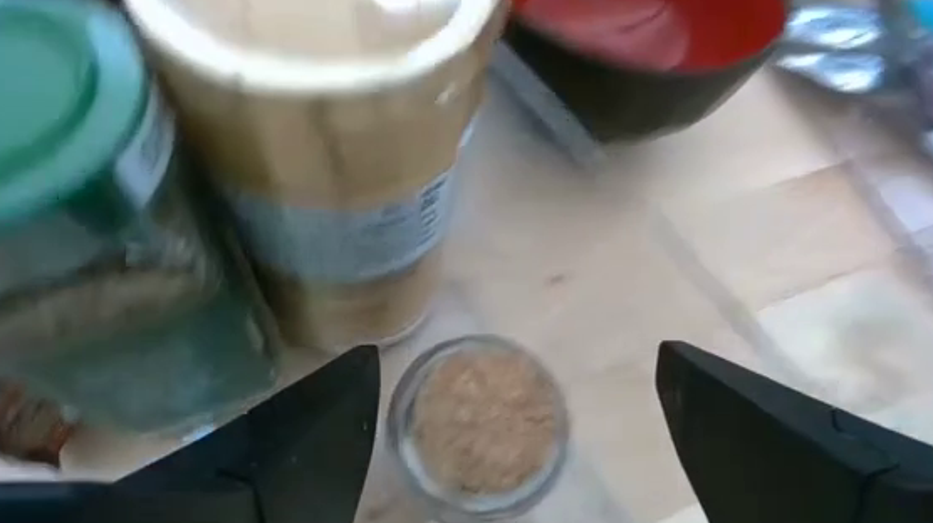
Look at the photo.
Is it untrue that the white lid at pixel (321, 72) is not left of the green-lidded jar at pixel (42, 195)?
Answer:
no
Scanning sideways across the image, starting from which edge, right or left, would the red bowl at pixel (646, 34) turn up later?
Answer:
left
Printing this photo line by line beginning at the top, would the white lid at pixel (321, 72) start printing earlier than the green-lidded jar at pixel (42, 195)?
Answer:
yes
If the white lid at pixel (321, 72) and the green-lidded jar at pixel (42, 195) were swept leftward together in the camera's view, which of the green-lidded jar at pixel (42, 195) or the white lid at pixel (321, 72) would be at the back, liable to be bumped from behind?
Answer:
the white lid
